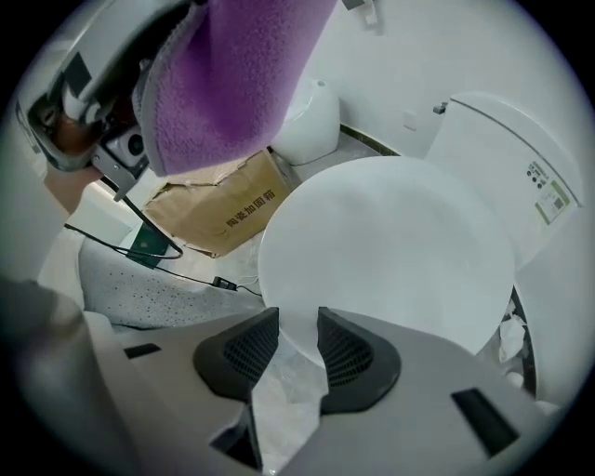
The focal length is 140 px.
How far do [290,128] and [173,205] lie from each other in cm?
89.4

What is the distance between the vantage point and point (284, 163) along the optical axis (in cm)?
129.1

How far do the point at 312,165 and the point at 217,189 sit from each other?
2.653ft

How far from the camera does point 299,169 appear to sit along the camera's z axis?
1.15 m

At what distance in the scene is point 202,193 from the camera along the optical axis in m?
0.62

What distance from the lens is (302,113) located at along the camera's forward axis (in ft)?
2.51

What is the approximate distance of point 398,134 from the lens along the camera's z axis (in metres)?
0.63

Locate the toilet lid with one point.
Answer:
(390, 250)

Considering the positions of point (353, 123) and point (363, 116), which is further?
point (353, 123)

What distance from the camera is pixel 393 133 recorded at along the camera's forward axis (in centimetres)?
65.8

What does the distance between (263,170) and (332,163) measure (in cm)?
64.9

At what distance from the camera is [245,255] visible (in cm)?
92.6

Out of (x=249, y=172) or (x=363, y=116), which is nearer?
(x=249, y=172)

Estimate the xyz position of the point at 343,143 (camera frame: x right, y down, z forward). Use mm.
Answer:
(418, -886, 1106)

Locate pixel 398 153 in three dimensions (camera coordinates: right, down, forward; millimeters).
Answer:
(668, -575, 730)

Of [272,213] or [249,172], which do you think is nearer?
[249,172]

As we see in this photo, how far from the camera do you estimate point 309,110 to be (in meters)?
0.75

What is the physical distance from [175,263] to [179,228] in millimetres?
1034
